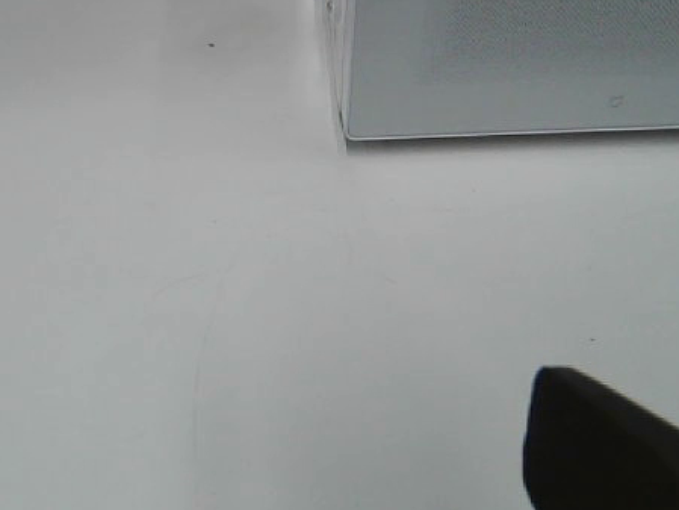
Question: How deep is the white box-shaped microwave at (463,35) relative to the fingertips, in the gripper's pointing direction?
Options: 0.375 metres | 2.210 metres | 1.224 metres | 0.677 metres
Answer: 0.375 metres

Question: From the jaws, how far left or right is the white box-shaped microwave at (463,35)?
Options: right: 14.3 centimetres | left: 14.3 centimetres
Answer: right: 14.3 centimetres

